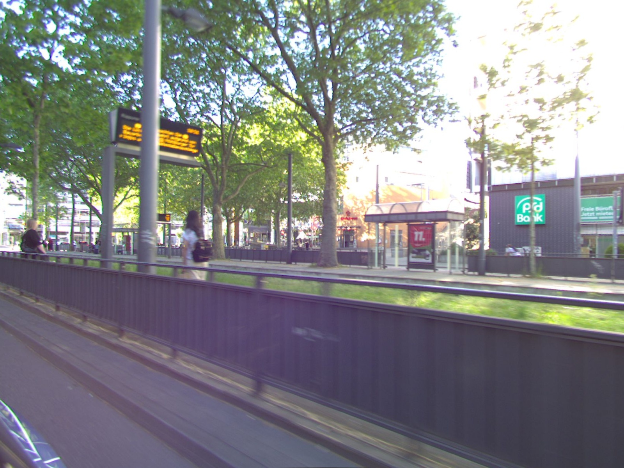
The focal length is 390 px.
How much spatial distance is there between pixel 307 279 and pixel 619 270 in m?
11.3

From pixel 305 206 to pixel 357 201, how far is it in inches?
840

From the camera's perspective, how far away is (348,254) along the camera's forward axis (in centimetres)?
2132

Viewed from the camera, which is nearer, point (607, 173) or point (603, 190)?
point (607, 173)

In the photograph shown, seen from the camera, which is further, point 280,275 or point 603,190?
point 603,190

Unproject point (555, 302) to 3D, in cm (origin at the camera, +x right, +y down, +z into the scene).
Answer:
(626, 170, 970)

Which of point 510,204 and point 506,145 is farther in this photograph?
point 510,204

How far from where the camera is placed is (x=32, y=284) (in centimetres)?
822

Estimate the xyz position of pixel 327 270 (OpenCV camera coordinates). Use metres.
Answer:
(0.70, 1.62, 17.73)

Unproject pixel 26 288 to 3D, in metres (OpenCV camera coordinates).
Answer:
(-6.05, 1.13, 8.55)

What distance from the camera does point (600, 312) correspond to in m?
7.85

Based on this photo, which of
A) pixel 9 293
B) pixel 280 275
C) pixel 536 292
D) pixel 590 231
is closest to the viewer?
pixel 9 293

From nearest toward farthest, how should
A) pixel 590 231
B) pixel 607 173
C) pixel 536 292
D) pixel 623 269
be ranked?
pixel 536 292 → pixel 623 269 → pixel 607 173 → pixel 590 231

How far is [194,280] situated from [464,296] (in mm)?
7978

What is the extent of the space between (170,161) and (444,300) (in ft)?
142

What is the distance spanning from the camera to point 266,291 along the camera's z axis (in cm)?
1210

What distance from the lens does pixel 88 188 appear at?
4287cm

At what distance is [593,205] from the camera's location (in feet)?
104

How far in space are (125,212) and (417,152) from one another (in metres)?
62.7

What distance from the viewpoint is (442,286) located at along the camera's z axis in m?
12.3

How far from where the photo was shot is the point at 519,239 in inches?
1384

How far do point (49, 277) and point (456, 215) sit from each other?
1398 cm

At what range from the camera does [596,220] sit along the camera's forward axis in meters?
31.7
